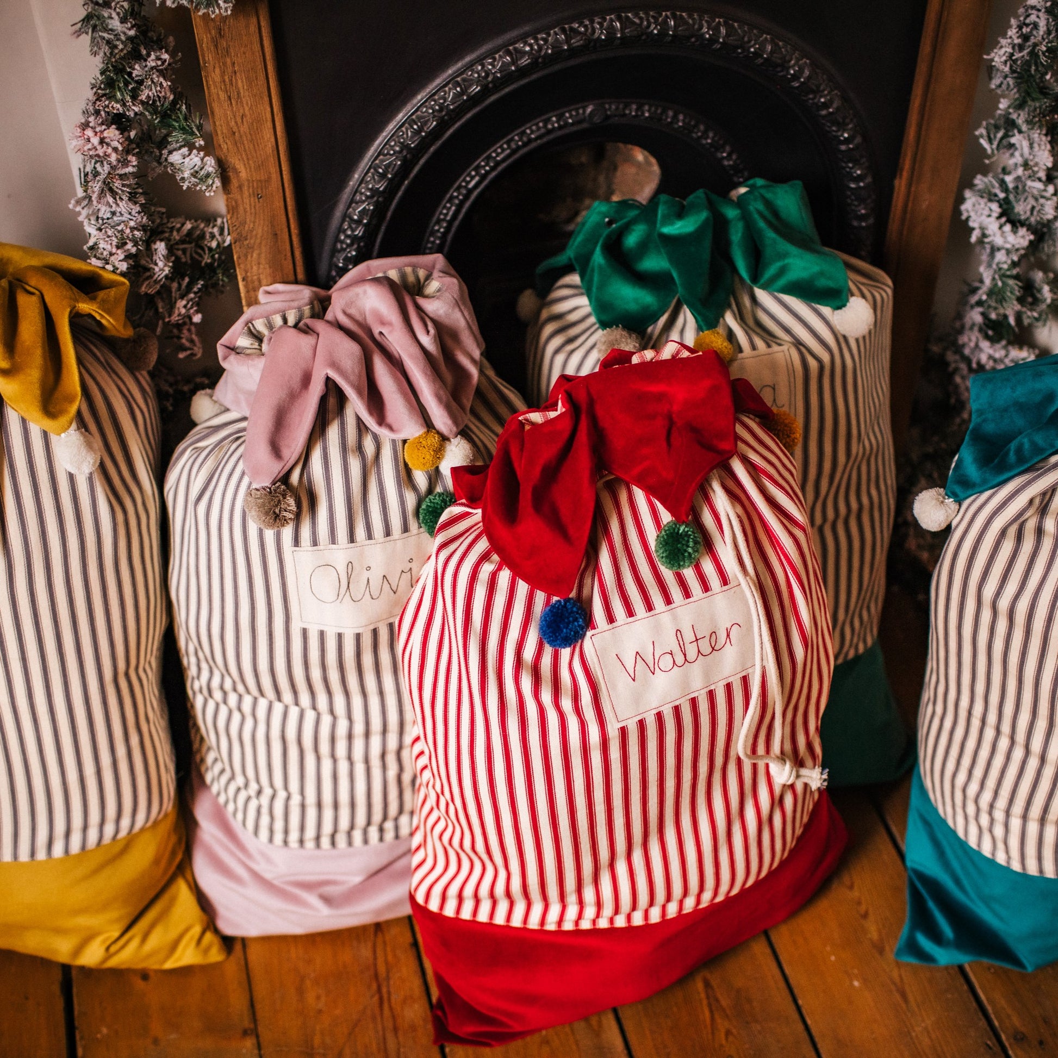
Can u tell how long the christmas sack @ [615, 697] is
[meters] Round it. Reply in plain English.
The physical length of the christmas sack @ [615, 697] comes to roughly 0.6 m.
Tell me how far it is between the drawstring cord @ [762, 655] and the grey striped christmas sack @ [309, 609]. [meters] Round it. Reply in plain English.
From the drawstring cord @ [762, 655] to the grey striped christmas sack @ [309, 609] it is 0.4 m.
